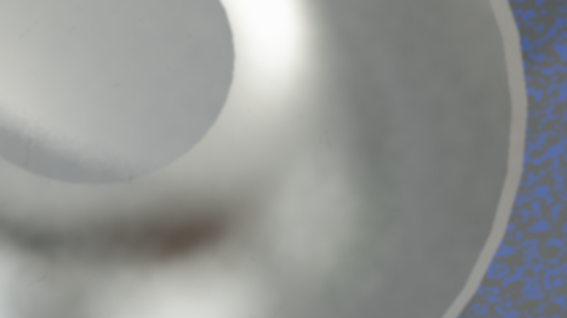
Query: Tell me the distance between the camera and the bowl at (60, 119).
Result: Roughly 24.4cm
Query: How far does the bowl at (60, 119) sit from pixel (355, 17)?
Result: Roughly 8.1cm
Query: Can you tell how far pixel (355, 17) is from the camera?
Result: Roughly 22.1cm
Query: Estimate how far pixel (553, 91) lies from pixel (11, 198) in the physical scene.
Result: Roughly 14.9cm
Query: What's the camera's distance to pixel (553, 91)?
Result: Roughly 26.2cm
